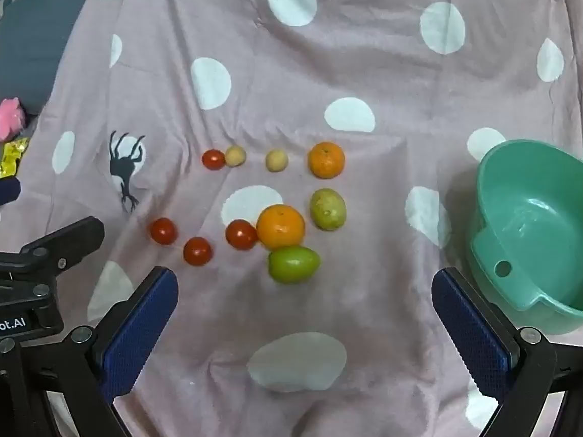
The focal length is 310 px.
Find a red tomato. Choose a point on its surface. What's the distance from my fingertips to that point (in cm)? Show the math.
Where the fingertips would meet: pixel (308, 265), depth ≈ 12.9 cm
Red tomato: pixel (240, 233), depth ≈ 28.8 cm
Ahead = object depth - fingertip depth = 28.8 - 12.9 = 15.9 cm
Right of the fingertips ≈ -6.2 cm
Down from the fingertips ≈ 1.5 cm
Total distance = sqrt(ahead^2 + right^2 + down^2) = sqrt(15.9^2 + (-6.2)^2 + 1.5^2) = 17.1 cm
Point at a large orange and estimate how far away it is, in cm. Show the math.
Location: (280, 226)
Edges: (256, 230), (304, 221)
Apparent size = sqrt((304 - 256)^2 + (230 - 221)^2) = 49 px
Real size ≈ 4.5 cm
Distance from the camera = focal length * real size / apparent size = 310 * 4.5 / 49 = 28.5 cm
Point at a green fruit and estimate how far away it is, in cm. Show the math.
Location: (291, 265)
Edges: (268, 264), (319, 264)
Apparent size = 319 - 268 = 51 px
Real size ≈ 4.4 cm
Distance from the camera = focal length * real size / apparent size = 310 * 4.4 / 51 = 26.7 cm
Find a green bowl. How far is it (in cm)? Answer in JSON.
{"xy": [555, 256], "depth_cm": 24.5}
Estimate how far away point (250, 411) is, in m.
0.170
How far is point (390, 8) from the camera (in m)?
0.345
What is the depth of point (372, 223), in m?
0.303
